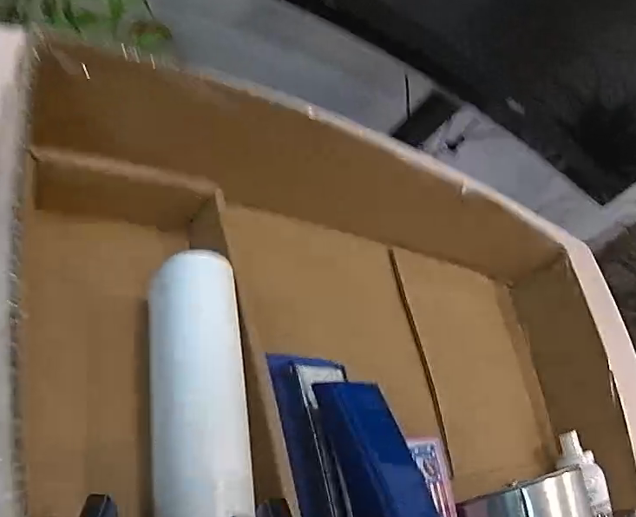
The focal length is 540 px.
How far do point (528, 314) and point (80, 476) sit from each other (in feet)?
1.329

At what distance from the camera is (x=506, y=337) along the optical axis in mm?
419

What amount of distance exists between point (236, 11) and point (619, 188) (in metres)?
0.926

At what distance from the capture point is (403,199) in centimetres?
34.6

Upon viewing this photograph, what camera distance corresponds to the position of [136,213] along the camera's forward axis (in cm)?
18.9

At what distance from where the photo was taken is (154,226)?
0.640ft

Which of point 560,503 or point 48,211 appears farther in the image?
point 560,503

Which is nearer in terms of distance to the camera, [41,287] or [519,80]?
[41,287]

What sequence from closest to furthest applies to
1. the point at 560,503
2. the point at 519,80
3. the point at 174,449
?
the point at 174,449, the point at 560,503, the point at 519,80

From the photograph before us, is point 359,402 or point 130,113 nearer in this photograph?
point 359,402

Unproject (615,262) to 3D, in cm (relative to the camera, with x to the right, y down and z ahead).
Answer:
(86.4, -3.2, 136.3)

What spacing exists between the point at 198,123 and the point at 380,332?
159 millimetres

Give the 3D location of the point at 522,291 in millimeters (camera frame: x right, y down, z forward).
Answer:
(185, 22, 455)

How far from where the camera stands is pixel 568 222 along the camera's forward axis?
1561 mm

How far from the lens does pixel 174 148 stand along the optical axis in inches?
9.92

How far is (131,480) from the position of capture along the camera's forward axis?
5.50 inches

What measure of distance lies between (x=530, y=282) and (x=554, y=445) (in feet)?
0.460

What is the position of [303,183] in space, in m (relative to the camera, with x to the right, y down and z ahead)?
(-0.007, -0.043, 0.307)

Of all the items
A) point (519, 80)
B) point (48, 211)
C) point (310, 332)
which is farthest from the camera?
point (519, 80)

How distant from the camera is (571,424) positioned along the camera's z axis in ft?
1.283

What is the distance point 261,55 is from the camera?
969 millimetres

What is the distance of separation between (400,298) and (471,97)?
2.003ft

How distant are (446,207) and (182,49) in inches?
28.60
